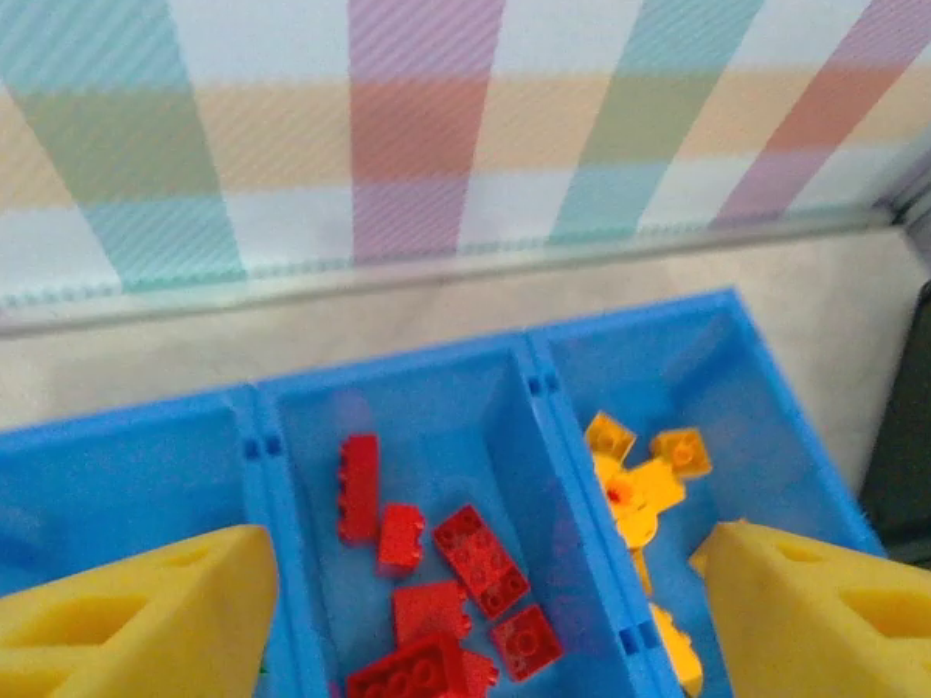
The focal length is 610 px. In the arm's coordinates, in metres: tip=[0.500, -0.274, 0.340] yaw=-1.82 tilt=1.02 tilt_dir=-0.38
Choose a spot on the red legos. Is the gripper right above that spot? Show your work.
Red legos: pixel (481, 560)
Where the gripper would land: (382, 659)
Error right in the picture ≈ 0.058 m
Error up in the picture ≈ 0.055 m
Picture right, in the arm's axes = (cos(yaw), sin(yaw)) = (cos(-1.82), sin(-1.82)) = (-0.247, -0.969)
Picture up, in the arm's axes = (-sin(yaw), cos(yaw)) = (0.969, -0.247)
Move = error right · picture right + error up · picture up = 0.058 · (-0.247, -0.969) + 0.055 · (0.969, -0.247) = (0.039, -0.070) m
New position = tip + move = (0.500, -0.274) + (0.039, -0.070) = (0.539, -0.344) m
Distance to move = √(0.039² + (-0.070)²) = 0.080 m
Lined up (within 0.02 m)? 0.080 ≥ 0.02, so no
